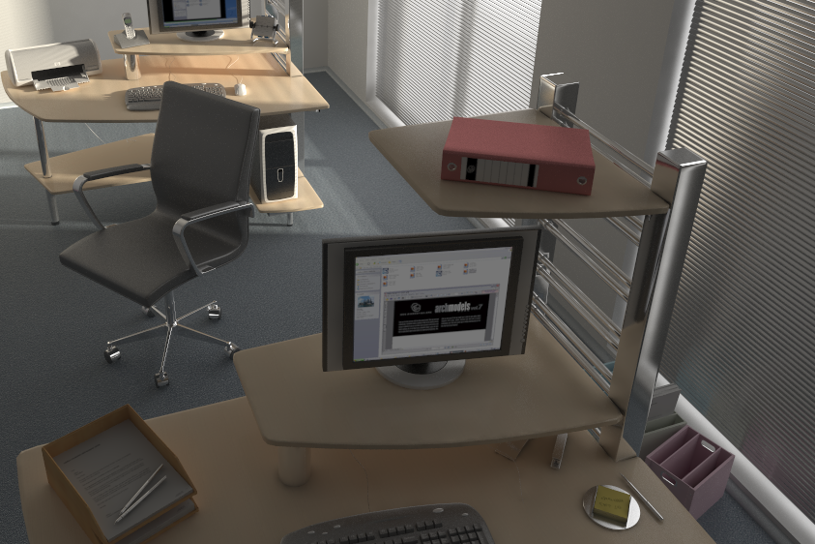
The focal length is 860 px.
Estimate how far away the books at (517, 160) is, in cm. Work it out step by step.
Endpoints: (443, 148), (595, 165)
Real size: about 34.7 cm
Size in pixels = sqrt((595 - 443)^2 + (165 - 148)^2) = 153 px
Distance from the camera = focal length * real size / size in pixels = 860 * 34.7 / 153 = 195.0 cm
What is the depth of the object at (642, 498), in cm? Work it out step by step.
Endpoints: (621, 476), (662, 521)
Real size: about 14.6 cm
Size in pixels = sqrt((662 - 621)^2 + (521 - 476)^2) = 61 px
Distance from the camera = focal length * real size / size in pixels = 860 * 14.6 / 61 = 205.8 cm
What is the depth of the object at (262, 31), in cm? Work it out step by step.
Endpoints: (274, 17), (274, 45)
Real size: about 14.5 cm
Size in pixels = 45 - 17 = 28 px
Distance from the camera = focal length * real size / size in pixels = 860 * 14.5 / 28 = 445.4 cm
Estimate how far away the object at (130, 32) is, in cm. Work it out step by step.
Endpoints: (123, 13), (145, 44)
Real size: about 19.2 cm
Size in pixels = sqrt((145 - 123)^2 + (44 - 13)^2) = 38 px
Distance from the camera = focal length * real size / size in pixels = 860 * 19.2 / 38 = 434.5 cm
